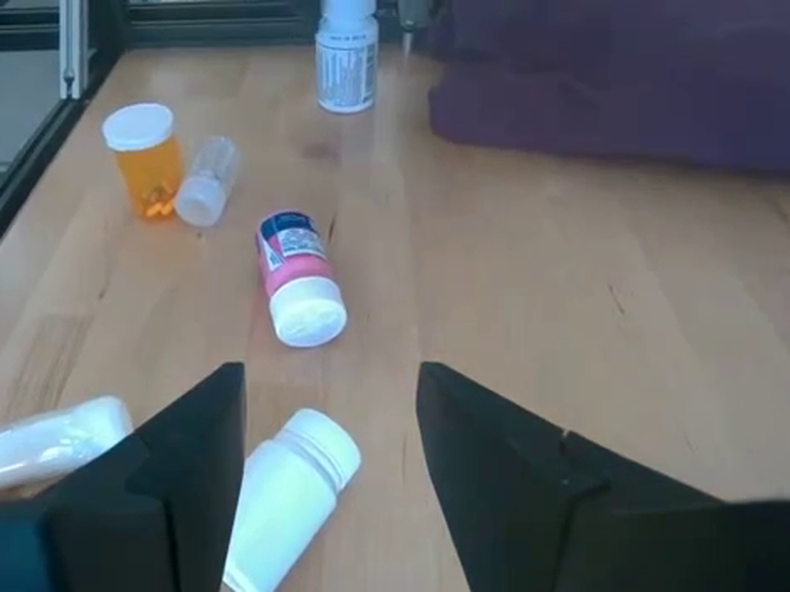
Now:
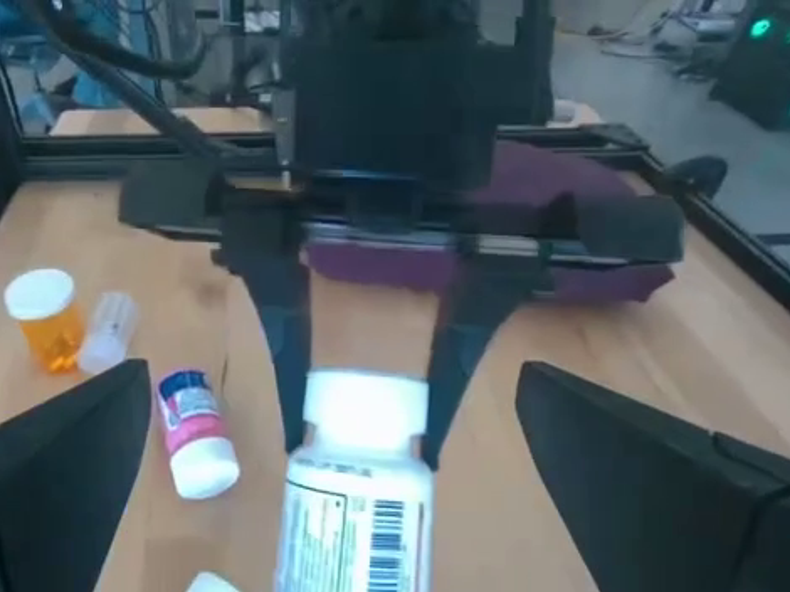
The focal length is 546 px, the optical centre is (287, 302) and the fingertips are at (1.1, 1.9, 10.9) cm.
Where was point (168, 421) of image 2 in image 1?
[270, 259]
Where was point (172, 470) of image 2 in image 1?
[271, 310]
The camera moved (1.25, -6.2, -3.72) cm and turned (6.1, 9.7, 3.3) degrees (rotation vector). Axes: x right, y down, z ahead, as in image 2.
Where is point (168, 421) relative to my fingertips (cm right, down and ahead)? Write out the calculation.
Match in image 1: (270, 259)
Lens distortion: small
Without the rotation = (270, 259) rotated by (-6.1, -9.7, -3.3) degrees = (175, 321)
Disparity in y = 321 - 421 = -100 px
Pixels from centre = 321 - 302 = 19 px
Depth = (focal length × move down - pixels from centre × move ahead) / disparity = (546 × (-6.2) - 19 × (-3.72)) / (-100) = (-3385.2 - (-70.68)) / (-100) = -3314.52 / (-100) = 33.1 cm
Right of the camera = (x - centre x) × depth / focal length = (168 - 287) × 33.1 / 546 = -7.2 cm
Down from the camera = (y - centre y) × depth / focal length = (421 - 302) × 33.1 / 546 = 7.2 cm
From the fingertips = (right, down, depth) - fingertips = (-7.2, 7.2, 33.1) - (1.1, 1.9, 10.9) = (-8.3, 5.3, 22.2) cm
If I closed now, would that point be between the fingertips? no
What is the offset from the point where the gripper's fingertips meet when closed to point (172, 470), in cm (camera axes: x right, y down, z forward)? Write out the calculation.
Match in image 1: (271, 310)
Lens distortion: small
Without the rotation = (271, 310) rotated by (-6.1, -9.7, -3.3) degrees = (179, 373)
Disparity in y = 373 - 470 = -97 px
Pixels from centre = 373 - 302 = 71 px
Depth = (focal length × move down - pixels from centre × move ahead) / disparity = (546 × (-6.2) - 71 × (-3.72)) / (-97) = (-3385.2 - (-264.12)) / (-97) = -3121.08 / (-97) = 32.2 cm
Right of the camera = (x - centre x) × depth / focal length = (172 - 287) × 32.2 / 546 = -6.8 cm
Down from the camera = (y - centre y) × depth / focal length = (470 - 302) × 32.2 / 546 = 9.9 cm
From the fingertips = (right, down, depth) - fingertips = (-6.8, 9.9, 32.2) - (1.1, 1.9, 10.9) = (-7.9, 8.0, 21.3) cm
If I closed now, would that point be between the fingertips? no
